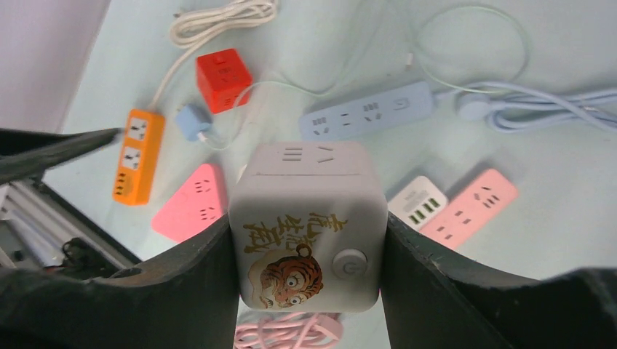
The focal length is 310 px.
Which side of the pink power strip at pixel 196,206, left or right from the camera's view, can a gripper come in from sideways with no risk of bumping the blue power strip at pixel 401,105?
Left
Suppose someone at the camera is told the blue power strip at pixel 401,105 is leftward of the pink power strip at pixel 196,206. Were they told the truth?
No
